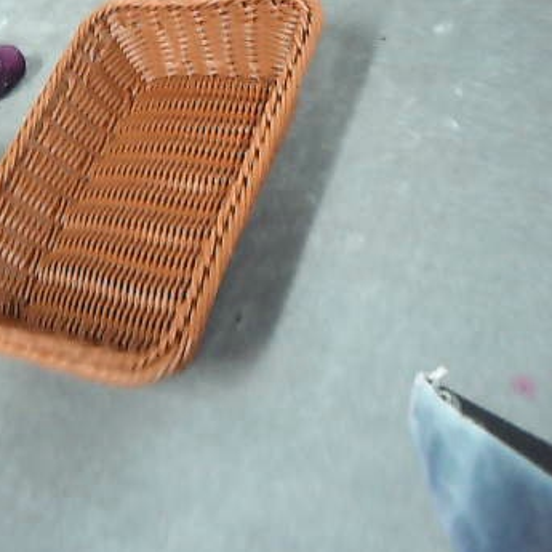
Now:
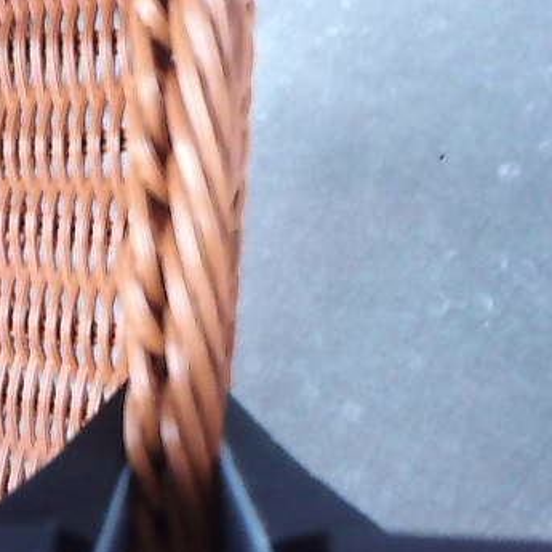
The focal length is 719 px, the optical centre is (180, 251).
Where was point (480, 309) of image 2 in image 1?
[448, 130]
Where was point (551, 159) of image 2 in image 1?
[477, 6]
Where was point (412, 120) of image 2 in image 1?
[351, 21]
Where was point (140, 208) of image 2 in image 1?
moved
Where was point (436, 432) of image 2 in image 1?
[434, 234]
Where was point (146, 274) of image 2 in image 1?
moved
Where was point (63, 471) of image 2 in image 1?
on the gripper
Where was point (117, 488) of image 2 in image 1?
on the gripper
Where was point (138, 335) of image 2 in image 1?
moved
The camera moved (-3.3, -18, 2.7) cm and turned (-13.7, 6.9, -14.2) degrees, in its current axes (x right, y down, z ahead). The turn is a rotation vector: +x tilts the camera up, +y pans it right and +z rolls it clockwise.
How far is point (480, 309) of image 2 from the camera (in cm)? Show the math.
Same point in image 1: (448, 130)
Lens distortion: small
Corrected for the turn = (448, 130) rotated by (13.7, -6.9, 14.2) degrees = (409, 15)
Parallax in y = 15 - 309 = -294 px
Pixels from centre = 15 - 251 = -236 px
Depth = (focal length * move down - pixels from centre * move ahead) / parallax = (719 * (-18) - (-236) * 2.7) / (-294) = (-12942 - (-637.2)) / (-294) = -12304.8 / (-294) = 41.9 cm
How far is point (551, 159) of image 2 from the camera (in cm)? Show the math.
Same point in image 1: (477, 6)
Lens distortion: small
Corrected for the turn = (477, 6) rotated by (13.7, -6.9, 14.2) degrees = (480, -108)
Parallax in y = -108 - 159 = -267 px
Pixels from centre = -108 - 251 = -359 px
Depth = (focal length * move down - pixels from centre * move ahead) / parallax = (719 * (-18) - (-359) * 2.7) / (-267) = (-12942 - (-969.3)) / (-267) = -11972.7 / (-267) = 44.8 cm
